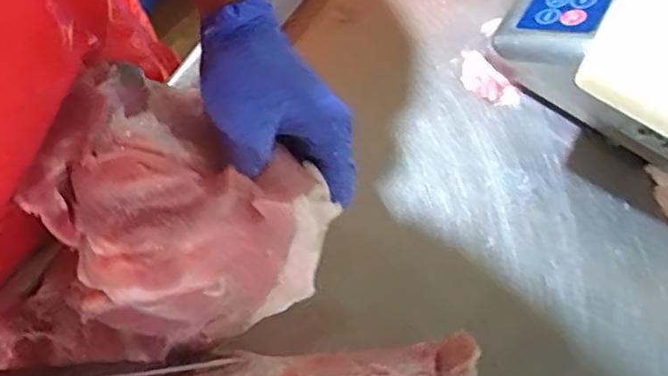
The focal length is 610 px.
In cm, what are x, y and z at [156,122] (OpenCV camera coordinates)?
(-10.1, -3.7, 33.5)

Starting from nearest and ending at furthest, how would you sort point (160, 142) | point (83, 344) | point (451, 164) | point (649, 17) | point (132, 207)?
point (132, 207)
point (160, 142)
point (83, 344)
point (451, 164)
point (649, 17)

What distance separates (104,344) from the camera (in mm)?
384

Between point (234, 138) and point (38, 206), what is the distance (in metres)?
0.106

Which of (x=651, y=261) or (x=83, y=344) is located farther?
(x=651, y=261)

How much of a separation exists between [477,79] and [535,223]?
128 mm

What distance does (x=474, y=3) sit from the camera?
564mm

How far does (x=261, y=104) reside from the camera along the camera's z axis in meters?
0.320

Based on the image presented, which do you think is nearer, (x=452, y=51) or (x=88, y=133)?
(x=88, y=133)

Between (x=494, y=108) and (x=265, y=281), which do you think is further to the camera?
(x=494, y=108)

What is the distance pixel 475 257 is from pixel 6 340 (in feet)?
1.130

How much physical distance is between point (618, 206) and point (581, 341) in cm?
11.6

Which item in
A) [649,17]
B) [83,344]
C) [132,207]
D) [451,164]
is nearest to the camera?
[132,207]

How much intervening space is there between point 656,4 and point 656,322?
57.2cm

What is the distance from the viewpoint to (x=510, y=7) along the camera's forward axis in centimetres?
56.4

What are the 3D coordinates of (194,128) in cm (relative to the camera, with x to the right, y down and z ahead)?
(-8.1, -3.4, 34.4)

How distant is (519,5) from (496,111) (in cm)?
9.6

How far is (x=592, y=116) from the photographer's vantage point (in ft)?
1.727

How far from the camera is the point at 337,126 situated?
0.340 metres

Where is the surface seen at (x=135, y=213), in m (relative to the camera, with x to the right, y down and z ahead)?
(-0.097, 0.012, 0.289)

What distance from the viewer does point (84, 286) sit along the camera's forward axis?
0.346 m

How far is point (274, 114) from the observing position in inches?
12.66

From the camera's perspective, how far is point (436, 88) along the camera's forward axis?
53.8 cm
